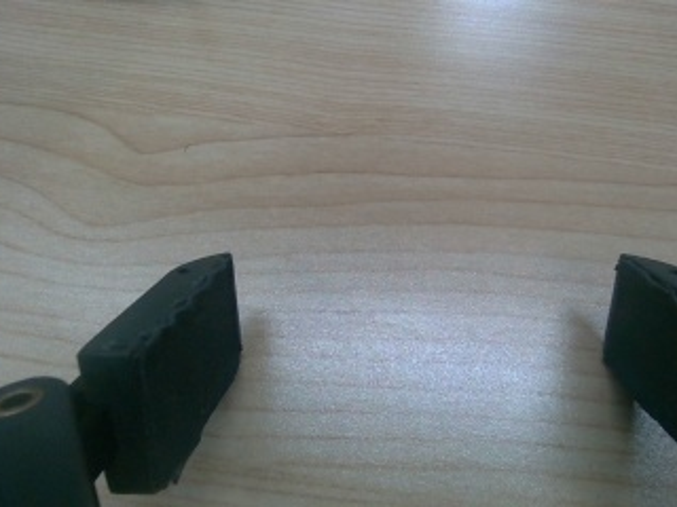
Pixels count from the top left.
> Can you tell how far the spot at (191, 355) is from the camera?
7.6 centimeters
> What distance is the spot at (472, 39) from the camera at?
15.1 centimeters
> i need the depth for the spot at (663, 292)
7.0 centimeters
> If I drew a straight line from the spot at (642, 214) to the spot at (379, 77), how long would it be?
8.7 centimeters
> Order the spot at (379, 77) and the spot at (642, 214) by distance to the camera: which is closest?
the spot at (642, 214)
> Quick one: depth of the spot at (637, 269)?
7.6 centimeters
